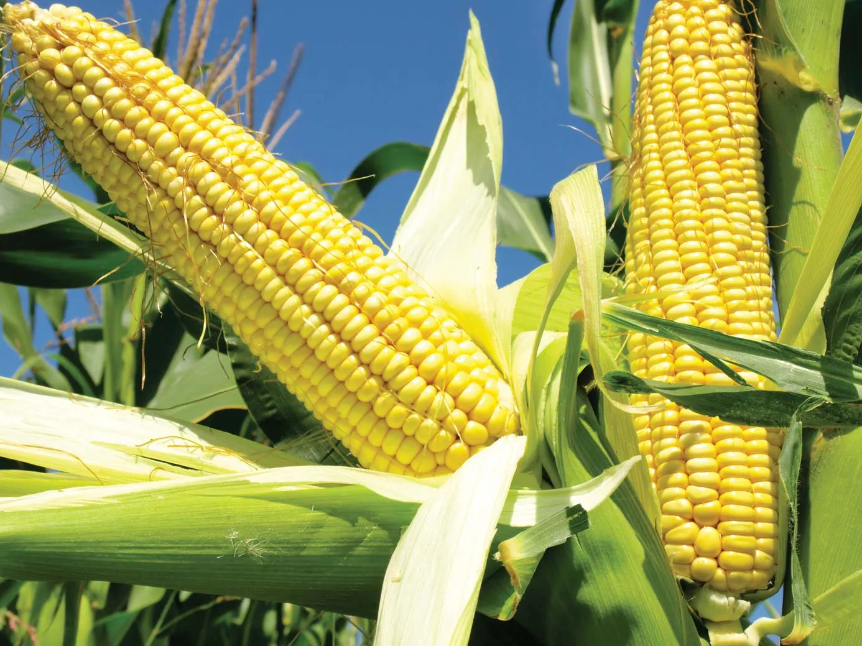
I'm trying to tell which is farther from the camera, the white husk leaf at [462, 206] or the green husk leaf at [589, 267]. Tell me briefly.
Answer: The white husk leaf is the more distant one.
